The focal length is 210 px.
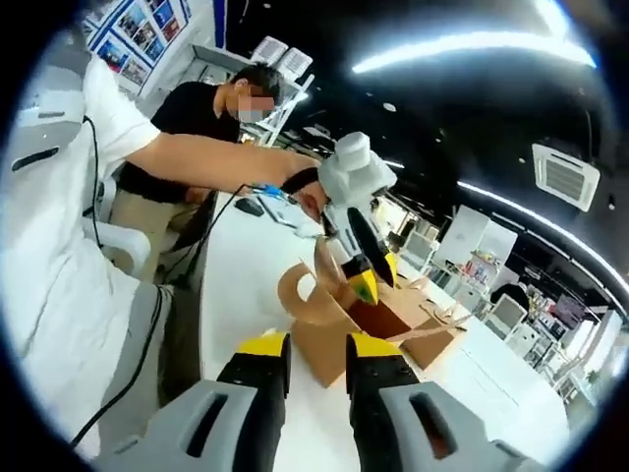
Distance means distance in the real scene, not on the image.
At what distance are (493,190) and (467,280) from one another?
1860mm

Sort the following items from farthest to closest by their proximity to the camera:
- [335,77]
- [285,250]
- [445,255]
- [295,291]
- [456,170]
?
1. [445,255]
2. [456,170]
3. [335,77]
4. [285,250]
5. [295,291]

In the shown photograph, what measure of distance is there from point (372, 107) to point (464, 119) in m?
1.658

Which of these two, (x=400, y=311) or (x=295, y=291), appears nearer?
(x=295, y=291)

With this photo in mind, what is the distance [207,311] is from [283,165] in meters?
0.214

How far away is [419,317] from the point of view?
0.248 m

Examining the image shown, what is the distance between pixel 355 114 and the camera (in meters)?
3.587

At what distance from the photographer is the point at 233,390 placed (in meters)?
0.052

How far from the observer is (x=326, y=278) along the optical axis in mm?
245

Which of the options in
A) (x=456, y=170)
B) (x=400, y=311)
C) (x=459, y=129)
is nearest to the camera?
(x=400, y=311)

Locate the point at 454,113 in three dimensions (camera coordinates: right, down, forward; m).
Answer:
(1.798, -1.631, 1.929)

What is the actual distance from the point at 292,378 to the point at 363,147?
25.1cm

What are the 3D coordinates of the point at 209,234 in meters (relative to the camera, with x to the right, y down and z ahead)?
(-0.220, -0.005, 0.381)

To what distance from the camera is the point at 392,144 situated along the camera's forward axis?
394.9 cm

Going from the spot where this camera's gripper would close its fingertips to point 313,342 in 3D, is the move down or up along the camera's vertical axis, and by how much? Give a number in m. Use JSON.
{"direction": "down", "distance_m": 0.063}

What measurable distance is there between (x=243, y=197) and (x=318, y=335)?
0.722 meters

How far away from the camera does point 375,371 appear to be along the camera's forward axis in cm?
6.9

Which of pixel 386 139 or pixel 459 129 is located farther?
pixel 386 139

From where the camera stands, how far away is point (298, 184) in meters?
0.264

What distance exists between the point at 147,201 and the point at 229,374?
784 mm

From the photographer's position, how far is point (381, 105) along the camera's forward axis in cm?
282.8

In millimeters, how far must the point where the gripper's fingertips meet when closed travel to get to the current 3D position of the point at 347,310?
177

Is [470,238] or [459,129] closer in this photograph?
[459,129]

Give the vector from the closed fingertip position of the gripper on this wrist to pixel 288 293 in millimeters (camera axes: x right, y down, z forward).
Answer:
(-35, -10, 35)

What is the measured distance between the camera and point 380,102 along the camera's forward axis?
276.7cm

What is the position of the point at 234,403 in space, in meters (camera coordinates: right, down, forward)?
(-0.026, 0.052, 0.045)

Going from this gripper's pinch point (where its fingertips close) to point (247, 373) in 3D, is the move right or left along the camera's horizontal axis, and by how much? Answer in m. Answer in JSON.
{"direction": "left", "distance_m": 0.039}
